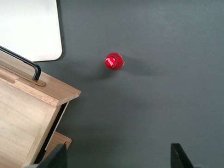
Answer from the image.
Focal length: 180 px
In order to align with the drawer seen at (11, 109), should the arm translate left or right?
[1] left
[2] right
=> 1
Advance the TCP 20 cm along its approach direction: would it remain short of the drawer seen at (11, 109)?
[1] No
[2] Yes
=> 2
